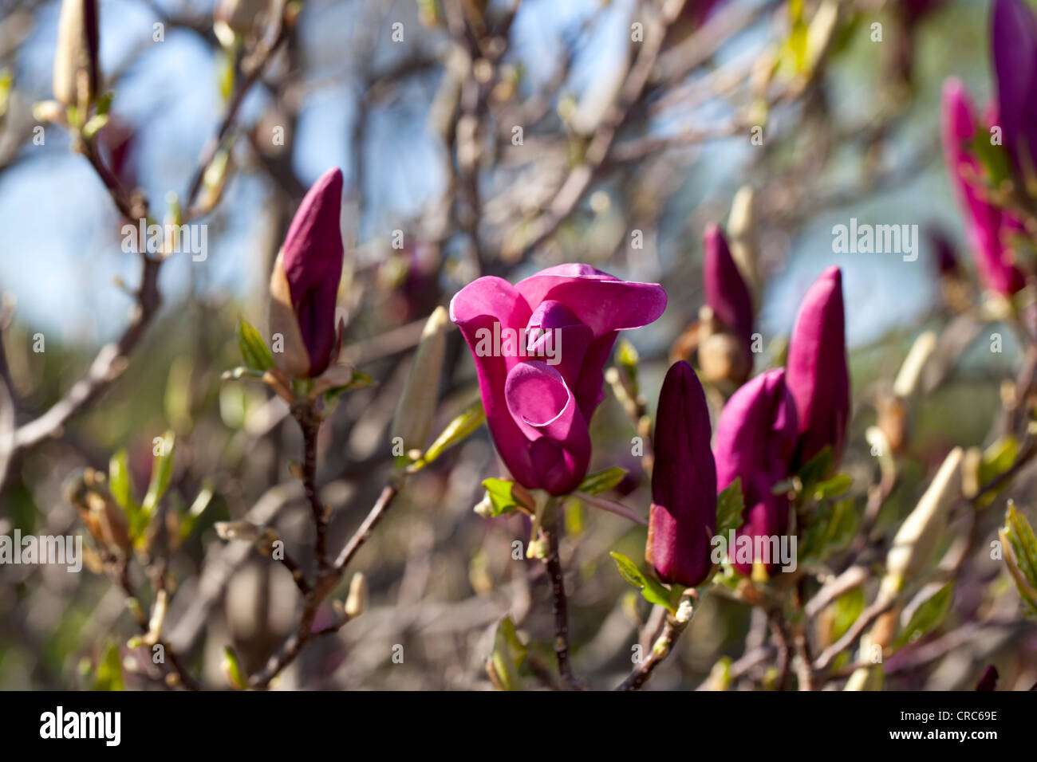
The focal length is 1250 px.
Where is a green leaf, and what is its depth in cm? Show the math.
Position in the image: (124, 492)
Edge pixels: (114, 454), (138, 536)
Size in the image = √((138 − 114)² + (536 − 454)²) = 85 px
True size ≈ 3.9 cm
Distance = focal length × true size ÷ size in the image = 1250 × 3.9 ÷ 85 = 57.4 cm
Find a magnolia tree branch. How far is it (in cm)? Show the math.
Position in the image: (321, 594)
Edge pixels: (262, 688), (396, 482)
Size in the image = √((396 − 262)² + (688 − 482)²) = 246 px
True size ≈ 10.2 cm
Distance = focal length × true size ÷ size in the image = 1250 × 10.2 ÷ 246 = 51.8 cm
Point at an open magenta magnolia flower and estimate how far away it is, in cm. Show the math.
Position in the image: (548, 362)
Edge pixels: (522, 485), (569, 265)
Size in the image = √((569 − 522)² + (485 − 265)²) = 225 px
True size ≈ 8.0 cm
Distance = focal length × true size ÷ size in the image = 1250 × 8.0 ÷ 225 = 44.4 cm
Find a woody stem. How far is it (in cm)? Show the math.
Position in the image: (557, 599)
Edge pixels: (550, 510), (569, 689)
Size in the image = √((569 − 550)² + (689 − 510)²) = 180 px
True size ≈ 7.0 cm
Distance = focal length × true size ÷ size in the image = 1250 × 7.0 ÷ 180 = 48.6 cm
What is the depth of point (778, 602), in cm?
51.5
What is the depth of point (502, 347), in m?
0.452
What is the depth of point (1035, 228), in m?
0.613
